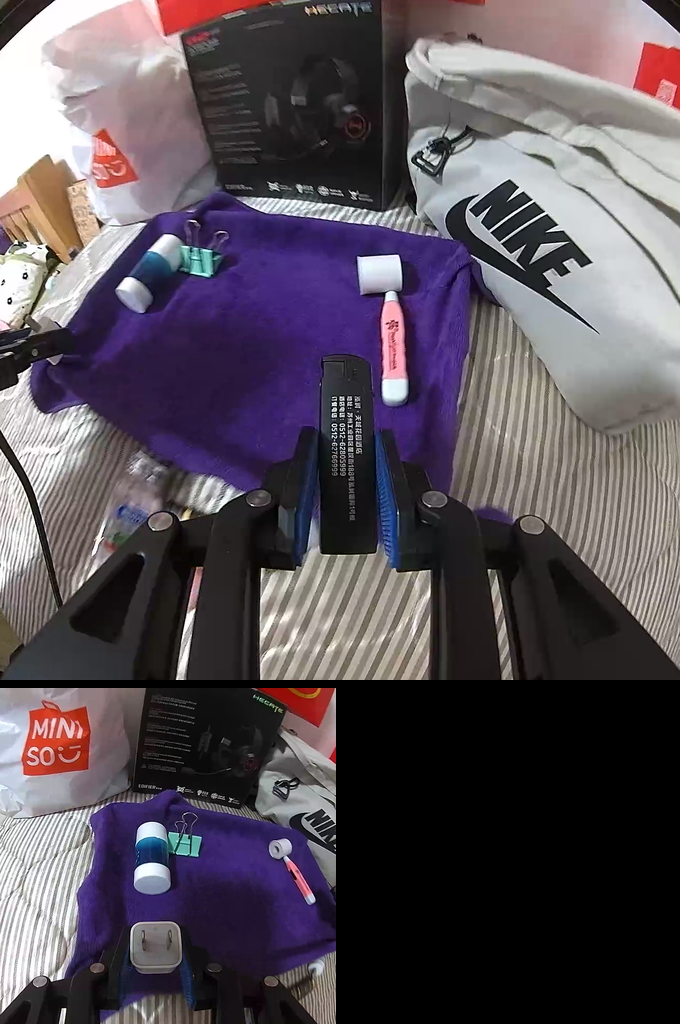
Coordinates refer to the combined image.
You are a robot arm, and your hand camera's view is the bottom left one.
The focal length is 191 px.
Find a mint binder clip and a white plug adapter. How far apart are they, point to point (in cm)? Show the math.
Mint binder clip: at (185, 843), depth ≈ 22.4 cm
White plug adapter: at (156, 947), depth ≈ 9.7 cm
Difference in the image plane ≈ 8.9 cm
Depth difference = 22.4 - 9.7 = 12.7 cm
Straight-line distance = √(difference in the image plane² + depth difference²) = √(8.9² + 12.7²) = 15.5 cm
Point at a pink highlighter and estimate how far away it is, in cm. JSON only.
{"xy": [300, 879], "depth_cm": 23.2}
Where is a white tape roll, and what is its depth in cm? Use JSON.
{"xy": [280, 848], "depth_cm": 24.3}
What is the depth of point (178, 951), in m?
0.096
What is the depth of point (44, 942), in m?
0.161
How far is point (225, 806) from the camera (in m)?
0.325
